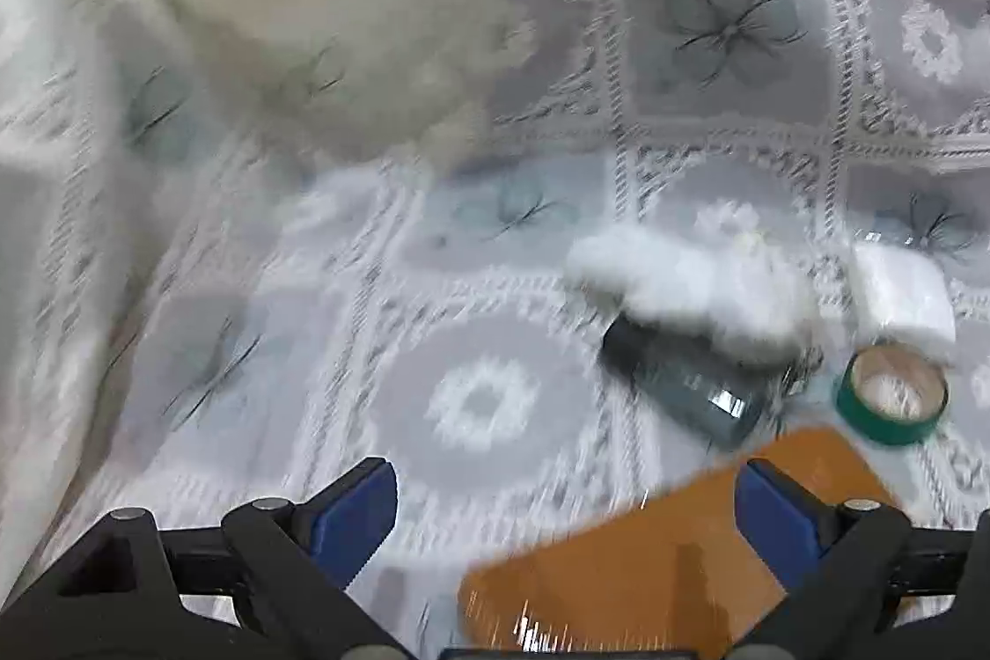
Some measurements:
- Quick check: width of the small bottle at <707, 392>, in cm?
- 3.1cm
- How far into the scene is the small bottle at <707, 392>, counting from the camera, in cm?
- 24.3cm
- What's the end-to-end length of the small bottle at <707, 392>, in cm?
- 7.0cm
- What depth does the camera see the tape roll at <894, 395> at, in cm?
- 24.2cm
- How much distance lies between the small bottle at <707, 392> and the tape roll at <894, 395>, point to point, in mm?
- 80mm
